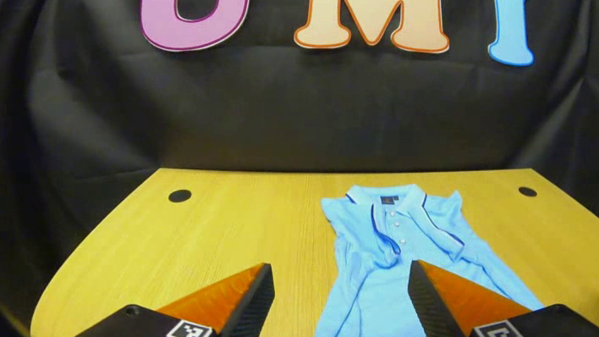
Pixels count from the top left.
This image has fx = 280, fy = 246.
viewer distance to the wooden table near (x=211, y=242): 0.414 meters
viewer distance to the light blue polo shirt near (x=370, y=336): 0.243 meters
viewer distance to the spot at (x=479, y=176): 0.577 meters
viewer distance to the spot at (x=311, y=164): 0.626 meters
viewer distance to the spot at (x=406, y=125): 0.559 meters
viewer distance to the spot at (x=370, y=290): 0.310 meters
